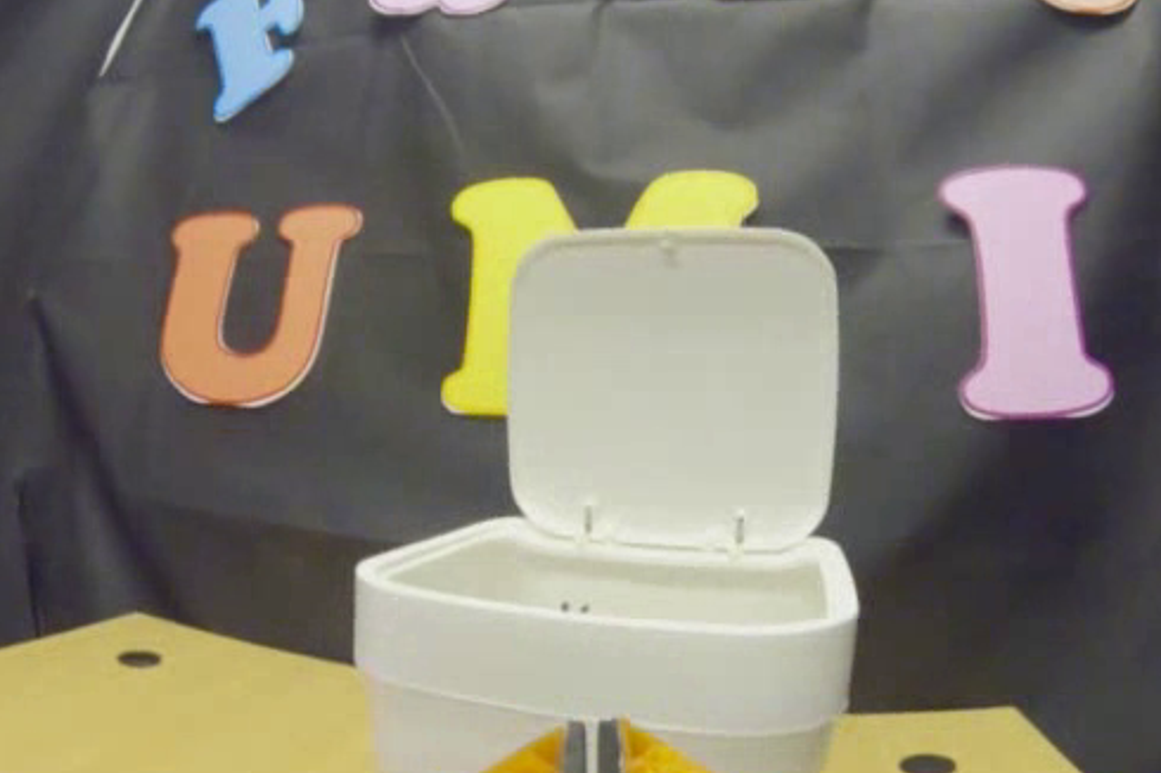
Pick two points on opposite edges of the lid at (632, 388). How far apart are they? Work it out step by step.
Real span ≈ 19.8 cm
Edge pixels: (508, 388), (837, 388)
Span in pixels = 837 - 508 = 329 px
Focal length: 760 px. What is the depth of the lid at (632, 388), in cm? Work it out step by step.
Depth = focal length * real span / span in pixels = 760 * 19.8 / 329 = 45.7 cm
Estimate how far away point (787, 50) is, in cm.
79.1
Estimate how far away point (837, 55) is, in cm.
77.7
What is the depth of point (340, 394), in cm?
87.7
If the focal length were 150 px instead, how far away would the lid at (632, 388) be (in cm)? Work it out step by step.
Depth = focal length * real span / span in pixels = 150 * 19.8 / 329 = 9.0 cm
